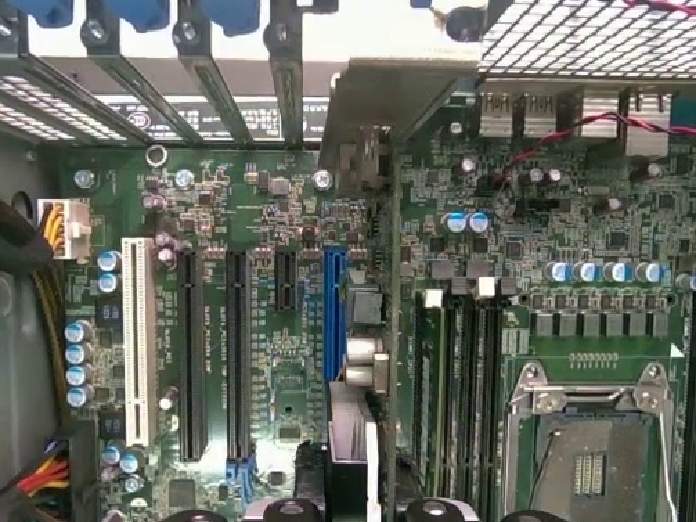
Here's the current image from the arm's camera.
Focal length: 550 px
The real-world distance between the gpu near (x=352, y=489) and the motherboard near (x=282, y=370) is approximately 12.2cm.
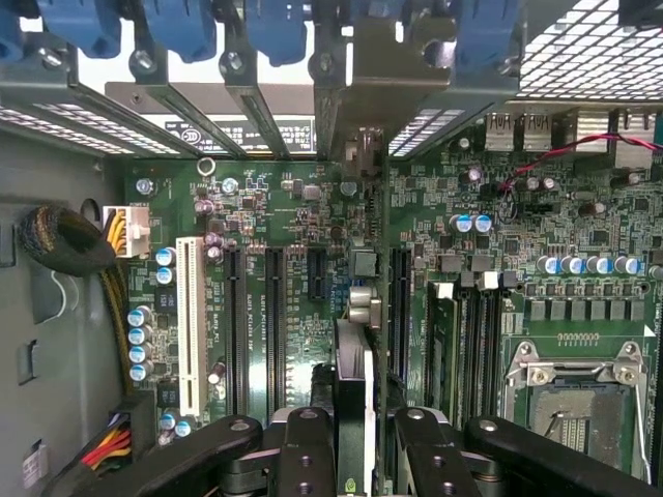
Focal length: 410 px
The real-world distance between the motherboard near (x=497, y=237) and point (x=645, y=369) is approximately 10.4cm.
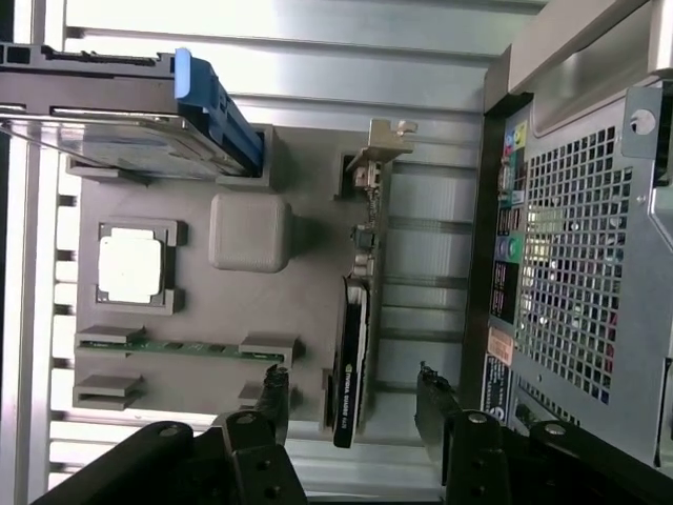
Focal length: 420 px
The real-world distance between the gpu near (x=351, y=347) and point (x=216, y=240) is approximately 10.0cm.
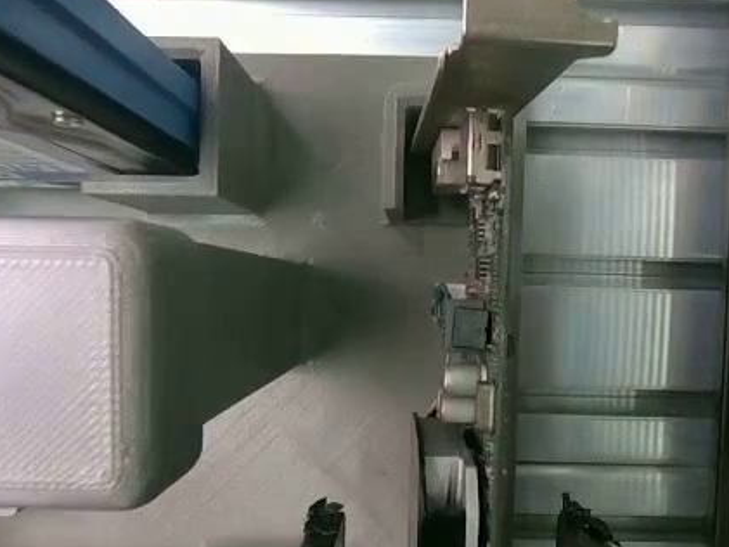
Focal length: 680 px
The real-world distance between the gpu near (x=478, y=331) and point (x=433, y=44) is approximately 11.2cm.
